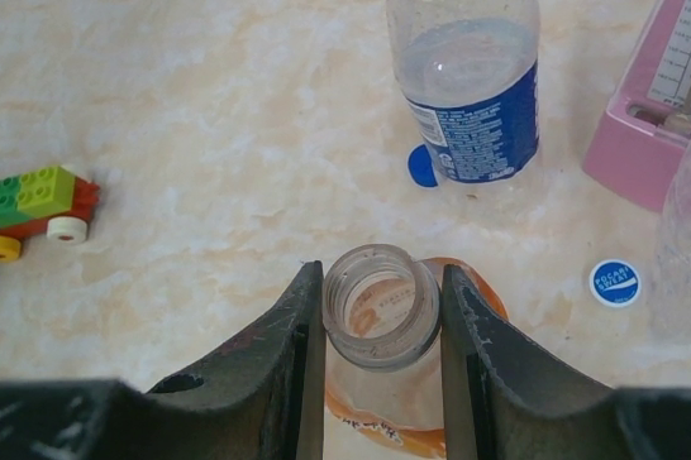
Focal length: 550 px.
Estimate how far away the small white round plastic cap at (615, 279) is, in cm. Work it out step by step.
Real span ≈ 2.8 cm
Endpoints: (607, 305), (622, 261)
Span in the image = √((622 - 607)² + (305 - 261)²) = 46 px
Depth = focal length × real span / span in the image = 550 × 2.8 / 46 = 33.5 cm
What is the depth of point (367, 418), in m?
0.15
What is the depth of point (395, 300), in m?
0.13
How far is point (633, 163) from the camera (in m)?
0.32
